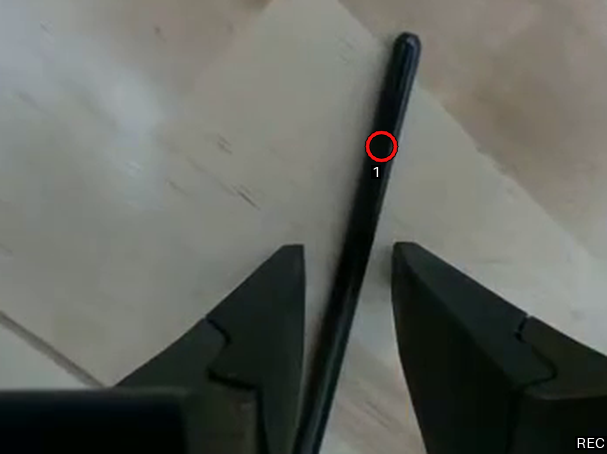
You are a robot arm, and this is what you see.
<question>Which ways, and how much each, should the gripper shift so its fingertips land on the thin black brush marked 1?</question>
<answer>3 millimetres to the right / 25 millimetres up / 7 millimetres forward</answer>
